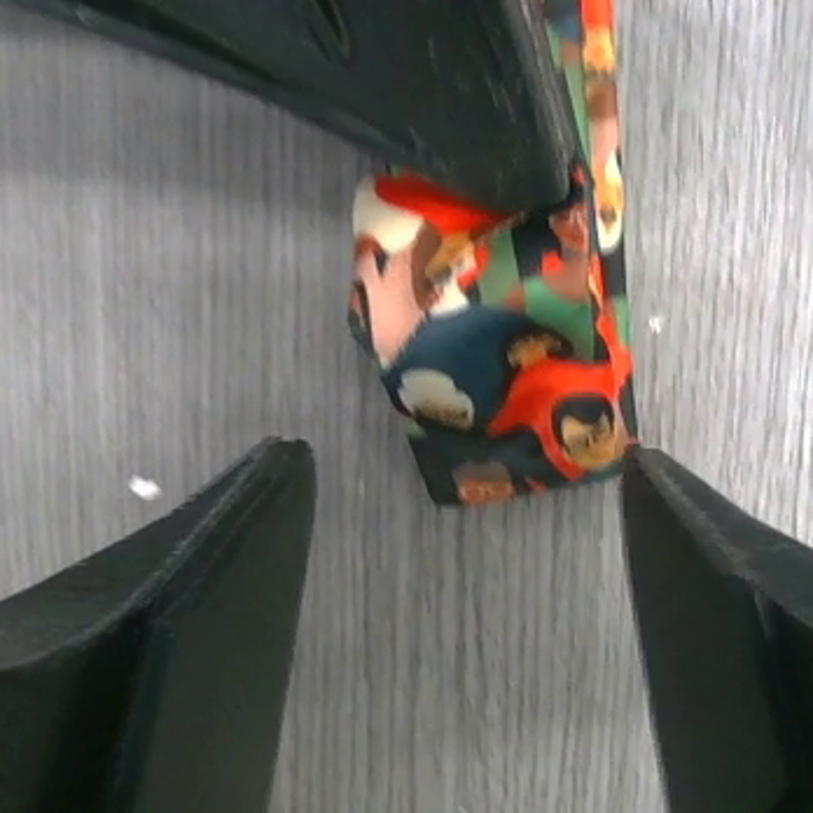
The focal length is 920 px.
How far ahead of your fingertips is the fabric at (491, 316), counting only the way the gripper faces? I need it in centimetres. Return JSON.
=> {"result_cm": 1.1}
